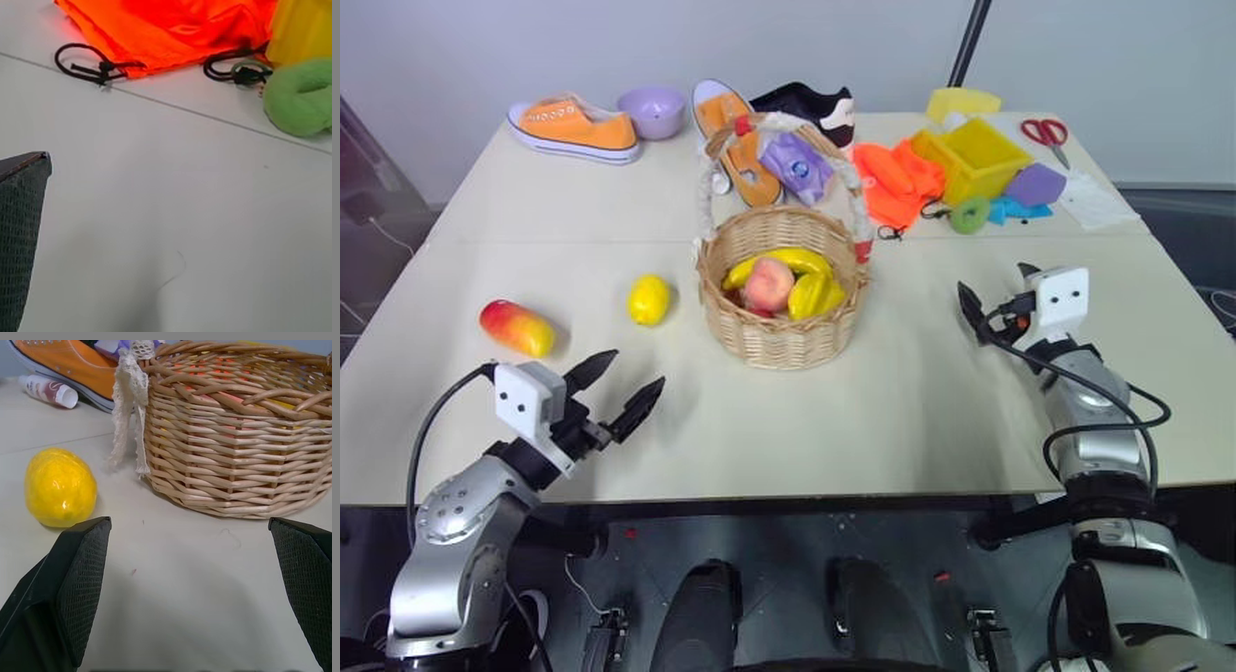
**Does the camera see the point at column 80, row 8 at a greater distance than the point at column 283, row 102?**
yes

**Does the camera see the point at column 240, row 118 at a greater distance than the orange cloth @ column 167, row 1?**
no

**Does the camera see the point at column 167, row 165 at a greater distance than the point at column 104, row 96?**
no

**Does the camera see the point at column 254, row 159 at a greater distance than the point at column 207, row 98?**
no

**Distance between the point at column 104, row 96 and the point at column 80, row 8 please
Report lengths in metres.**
0.088 m

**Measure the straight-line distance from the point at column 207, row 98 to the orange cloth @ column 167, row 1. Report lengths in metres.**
0.085 m

